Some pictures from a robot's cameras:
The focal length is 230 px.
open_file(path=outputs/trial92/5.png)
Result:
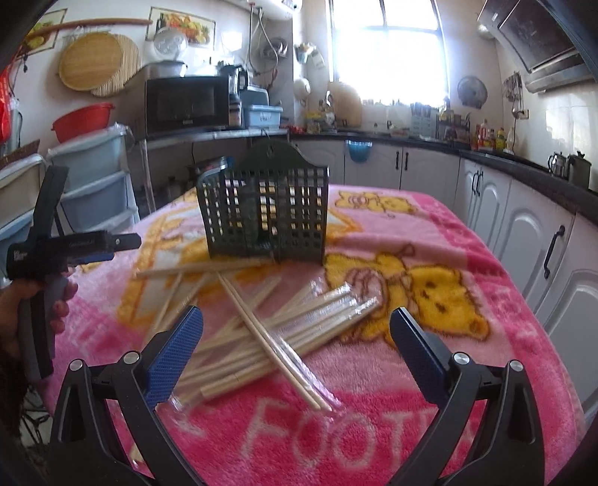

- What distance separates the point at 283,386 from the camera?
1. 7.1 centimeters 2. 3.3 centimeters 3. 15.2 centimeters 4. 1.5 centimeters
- 3
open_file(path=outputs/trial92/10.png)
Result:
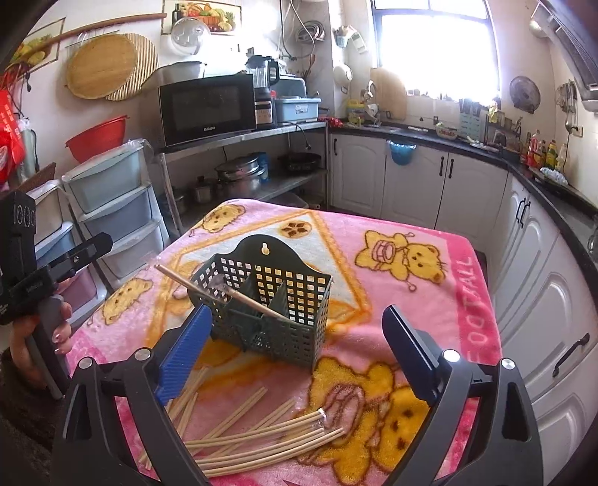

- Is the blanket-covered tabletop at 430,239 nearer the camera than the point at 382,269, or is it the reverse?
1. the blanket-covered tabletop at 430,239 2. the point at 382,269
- 2
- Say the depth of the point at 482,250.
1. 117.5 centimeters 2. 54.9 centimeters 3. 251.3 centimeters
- 1
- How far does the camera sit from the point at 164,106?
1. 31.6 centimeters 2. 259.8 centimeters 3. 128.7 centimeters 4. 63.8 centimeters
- 4
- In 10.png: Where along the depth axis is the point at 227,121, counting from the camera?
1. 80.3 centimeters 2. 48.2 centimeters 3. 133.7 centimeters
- 1
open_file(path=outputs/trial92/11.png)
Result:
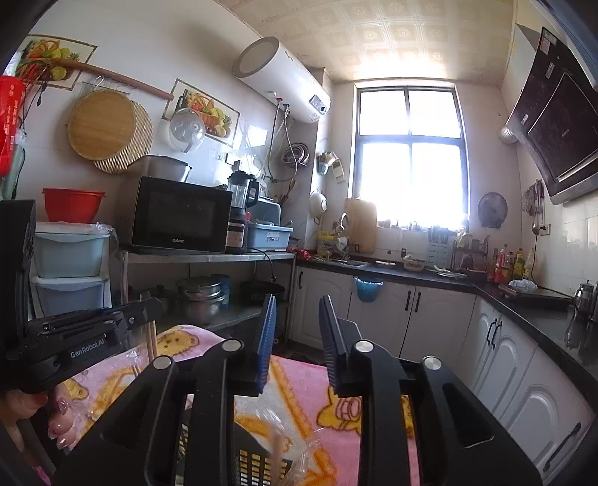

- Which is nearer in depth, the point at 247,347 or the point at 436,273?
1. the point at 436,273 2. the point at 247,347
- 2
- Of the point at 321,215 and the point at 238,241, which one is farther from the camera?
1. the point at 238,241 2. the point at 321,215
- 2
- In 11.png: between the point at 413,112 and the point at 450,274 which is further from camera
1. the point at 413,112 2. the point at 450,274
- 1
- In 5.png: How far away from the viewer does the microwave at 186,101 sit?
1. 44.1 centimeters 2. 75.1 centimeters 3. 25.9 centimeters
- 2
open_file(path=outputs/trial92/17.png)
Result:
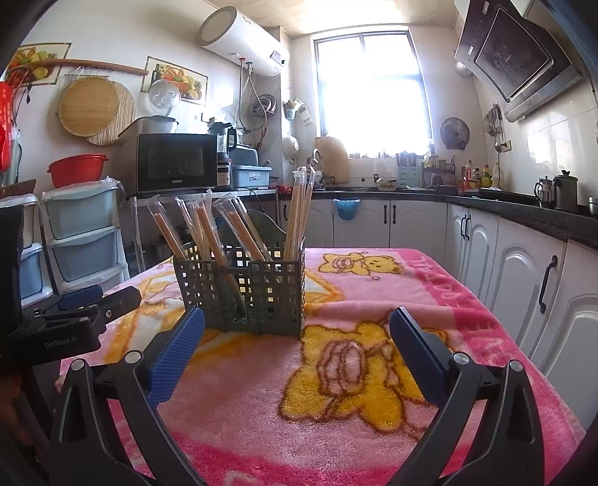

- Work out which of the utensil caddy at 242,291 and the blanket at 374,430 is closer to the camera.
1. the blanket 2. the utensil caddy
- 1
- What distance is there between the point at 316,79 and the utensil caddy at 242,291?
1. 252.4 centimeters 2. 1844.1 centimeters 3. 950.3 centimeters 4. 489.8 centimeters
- 1
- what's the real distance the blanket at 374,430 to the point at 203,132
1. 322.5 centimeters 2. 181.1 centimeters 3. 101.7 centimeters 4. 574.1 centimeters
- 2
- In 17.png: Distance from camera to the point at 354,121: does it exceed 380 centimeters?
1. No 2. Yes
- 1
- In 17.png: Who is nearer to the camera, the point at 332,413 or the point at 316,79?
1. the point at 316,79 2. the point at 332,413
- 2
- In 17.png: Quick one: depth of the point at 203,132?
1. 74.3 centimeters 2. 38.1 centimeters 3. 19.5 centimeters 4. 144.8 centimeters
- 4
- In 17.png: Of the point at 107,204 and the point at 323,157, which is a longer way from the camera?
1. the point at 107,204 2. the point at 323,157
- 2
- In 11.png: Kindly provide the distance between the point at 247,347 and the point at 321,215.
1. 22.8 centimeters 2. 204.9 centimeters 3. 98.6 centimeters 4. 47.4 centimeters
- 2
